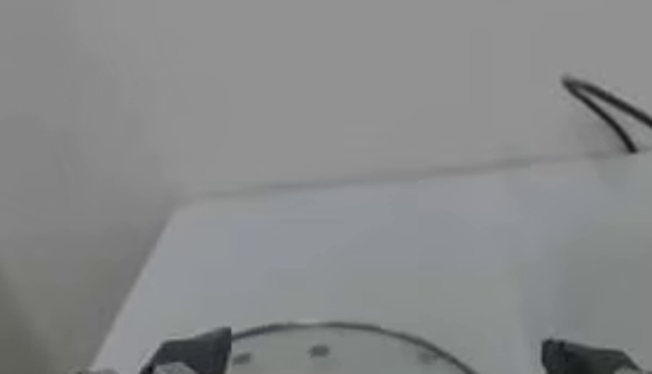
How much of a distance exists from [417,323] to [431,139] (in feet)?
0.790

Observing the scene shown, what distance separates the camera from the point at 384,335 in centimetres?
53.6

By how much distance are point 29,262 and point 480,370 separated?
0.532m

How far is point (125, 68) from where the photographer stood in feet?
2.390

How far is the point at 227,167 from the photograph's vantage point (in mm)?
767

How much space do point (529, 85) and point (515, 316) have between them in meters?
0.258

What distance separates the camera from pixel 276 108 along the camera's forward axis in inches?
29.04

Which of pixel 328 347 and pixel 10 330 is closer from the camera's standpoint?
pixel 328 347

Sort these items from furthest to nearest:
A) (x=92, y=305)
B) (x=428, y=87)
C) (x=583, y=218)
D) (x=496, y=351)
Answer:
(x=92, y=305) > (x=428, y=87) > (x=583, y=218) > (x=496, y=351)

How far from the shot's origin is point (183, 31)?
2.326ft

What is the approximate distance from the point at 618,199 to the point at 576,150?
0.089m

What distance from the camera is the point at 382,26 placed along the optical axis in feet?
2.283

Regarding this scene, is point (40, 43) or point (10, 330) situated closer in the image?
point (40, 43)

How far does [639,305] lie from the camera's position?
0.534 meters

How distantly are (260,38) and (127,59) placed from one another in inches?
5.07

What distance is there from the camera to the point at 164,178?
2.551 feet

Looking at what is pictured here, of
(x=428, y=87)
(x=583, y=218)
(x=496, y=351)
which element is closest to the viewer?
(x=496, y=351)

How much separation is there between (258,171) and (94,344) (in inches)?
11.40

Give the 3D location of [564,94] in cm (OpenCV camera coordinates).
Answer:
(22.4, -8.7, 71.4)

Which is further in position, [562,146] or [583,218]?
[562,146]

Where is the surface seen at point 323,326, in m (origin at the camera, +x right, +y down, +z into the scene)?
(-0.001, 0.099, 0.556)

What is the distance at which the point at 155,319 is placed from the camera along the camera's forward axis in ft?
2.005

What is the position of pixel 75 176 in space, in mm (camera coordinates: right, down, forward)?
(-251, -11, 781)
